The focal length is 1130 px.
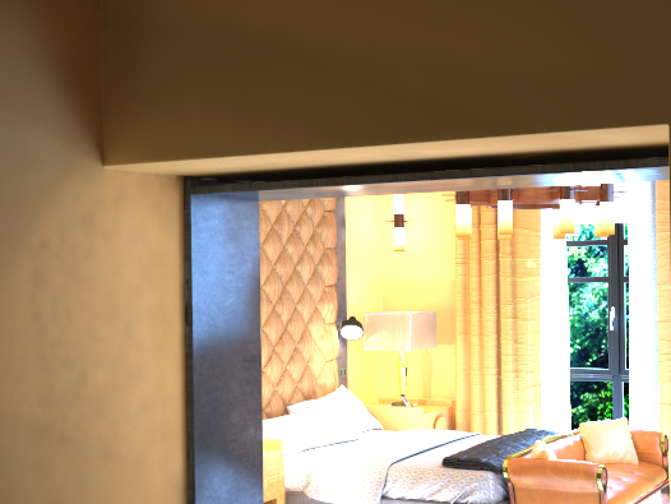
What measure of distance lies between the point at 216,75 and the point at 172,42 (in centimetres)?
27

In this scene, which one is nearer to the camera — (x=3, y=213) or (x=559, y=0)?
(x=559, y=0)

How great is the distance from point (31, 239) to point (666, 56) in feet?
8.45

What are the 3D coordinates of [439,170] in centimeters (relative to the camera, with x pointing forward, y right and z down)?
(531, 49, -38)

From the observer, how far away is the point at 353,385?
30.5 feet

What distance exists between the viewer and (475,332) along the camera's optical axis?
9079mm

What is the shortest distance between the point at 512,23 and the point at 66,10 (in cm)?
194

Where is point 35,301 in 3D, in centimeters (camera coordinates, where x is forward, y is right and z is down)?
(467, -121, 20)

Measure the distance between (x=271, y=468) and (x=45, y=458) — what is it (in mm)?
2488

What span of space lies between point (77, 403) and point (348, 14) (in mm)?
1984

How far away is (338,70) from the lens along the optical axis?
14.6ft

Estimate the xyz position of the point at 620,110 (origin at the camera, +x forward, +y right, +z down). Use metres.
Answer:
(3.87, 0.98, -0.49)

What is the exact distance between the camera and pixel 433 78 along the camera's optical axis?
4.24m

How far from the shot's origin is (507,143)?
429 centimetres

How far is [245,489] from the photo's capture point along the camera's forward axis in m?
5.82

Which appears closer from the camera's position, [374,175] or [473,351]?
[374,175]

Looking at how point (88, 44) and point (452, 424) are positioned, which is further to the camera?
point (452, 424)

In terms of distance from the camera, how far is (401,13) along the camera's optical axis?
431 centimetres

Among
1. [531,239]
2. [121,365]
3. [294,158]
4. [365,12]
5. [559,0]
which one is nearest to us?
[559,0]

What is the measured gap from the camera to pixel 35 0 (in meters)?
4.73

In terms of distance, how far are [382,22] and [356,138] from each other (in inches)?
17.7

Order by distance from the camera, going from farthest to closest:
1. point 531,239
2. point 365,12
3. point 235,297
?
1. point 531,239
2. point 235,297
3. point 365,12

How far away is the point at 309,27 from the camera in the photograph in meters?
4.52
